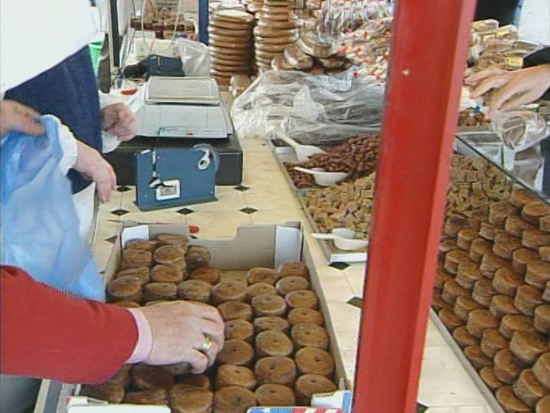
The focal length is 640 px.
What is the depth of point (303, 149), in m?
3.092
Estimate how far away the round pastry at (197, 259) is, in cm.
161.9
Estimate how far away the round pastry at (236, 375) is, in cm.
114.1
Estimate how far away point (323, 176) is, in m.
2.764
